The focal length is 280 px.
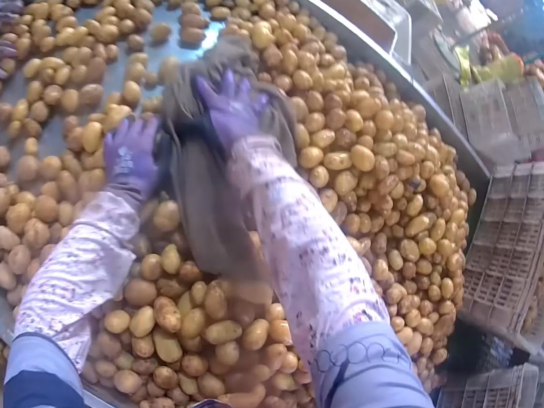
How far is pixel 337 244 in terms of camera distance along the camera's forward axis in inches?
10.87

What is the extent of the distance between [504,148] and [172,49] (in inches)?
56.86

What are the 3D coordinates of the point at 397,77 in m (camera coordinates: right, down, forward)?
(0.348, -0.340, 0.664)

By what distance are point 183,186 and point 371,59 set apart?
623mm

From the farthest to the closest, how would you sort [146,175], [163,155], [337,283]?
[163,155]
[146,175]
[337,283]

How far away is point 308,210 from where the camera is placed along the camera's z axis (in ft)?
0.979

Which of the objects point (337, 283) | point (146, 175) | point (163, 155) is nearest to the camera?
point (337, 283)

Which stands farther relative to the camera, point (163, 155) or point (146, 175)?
point (163, 155)

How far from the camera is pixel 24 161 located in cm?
35.2

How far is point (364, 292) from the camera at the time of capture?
24.6cm

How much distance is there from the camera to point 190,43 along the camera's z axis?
0.524 m

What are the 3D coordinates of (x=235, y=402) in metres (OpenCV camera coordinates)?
(-0.050, 0.306, 0.356)

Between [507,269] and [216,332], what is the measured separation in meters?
0.731

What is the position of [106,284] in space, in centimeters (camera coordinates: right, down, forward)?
(-21.1, 10.6, 31.1)

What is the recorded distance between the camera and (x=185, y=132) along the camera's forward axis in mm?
403

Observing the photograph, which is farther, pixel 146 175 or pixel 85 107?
pixel 85 107

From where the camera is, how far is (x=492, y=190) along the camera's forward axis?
715 mm

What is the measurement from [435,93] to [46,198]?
1.680 m

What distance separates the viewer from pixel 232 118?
390 millimetres

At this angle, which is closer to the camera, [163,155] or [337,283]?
[337,283]

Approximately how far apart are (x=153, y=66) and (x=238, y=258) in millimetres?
430

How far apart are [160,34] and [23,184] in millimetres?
423

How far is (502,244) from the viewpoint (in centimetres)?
59.3
